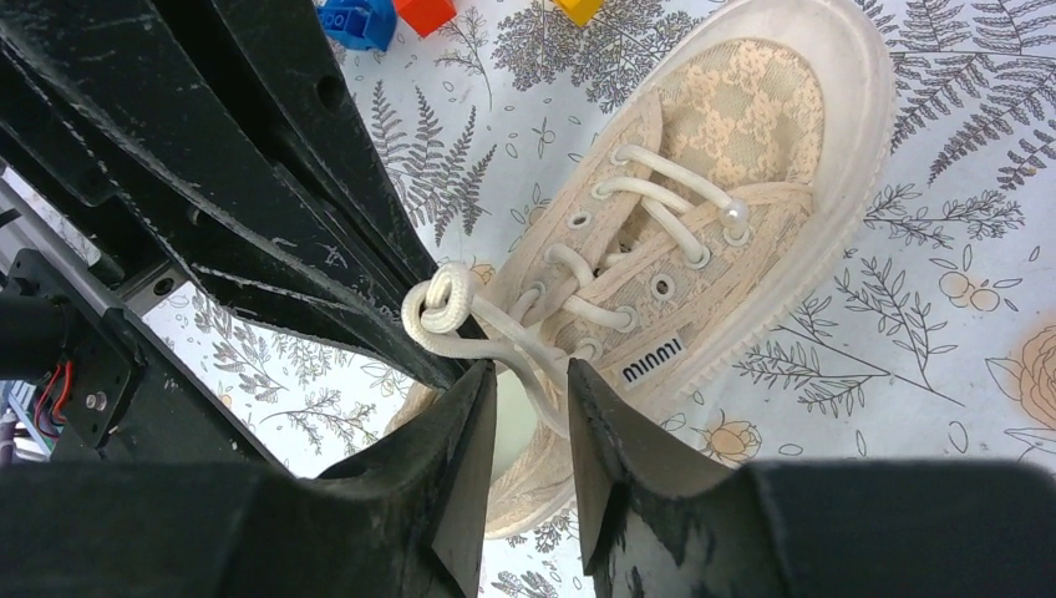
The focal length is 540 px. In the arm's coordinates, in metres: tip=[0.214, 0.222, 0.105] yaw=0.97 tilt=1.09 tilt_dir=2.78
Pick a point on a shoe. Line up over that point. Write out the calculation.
Shoe: at (688, 237)
Going straight down, the gripper lands at: (536, 371)
Offset right in the image ≈ 0.039 m
Offset up in the image ≈ 0.044 m
Image right, in the arm's axes = (cos(yaw), sin(yaw)) = (cos(0.97), sin(0.97)) = (0.565, 0.825)
Image up, in the arm's axes = (-sin(yaw), cos(yaw)) = (-0.825, 0.565)
Move = offset right * image right + offset up * image up = 0.039 * (0.565, 0.825) + 0.044 * (-0.825, 0.565) = (-0.014, 0.057) m
Goal = tip + move = (0.214, 0.222) + (-0.014, 0.057) = (0.200, 0.279) m
Distance to move = sqrt((-0.014)^2 + 0.057^2) = 0.059 m
Already lined up (within 0.02 m)? 0.059 >= 0.02, so no
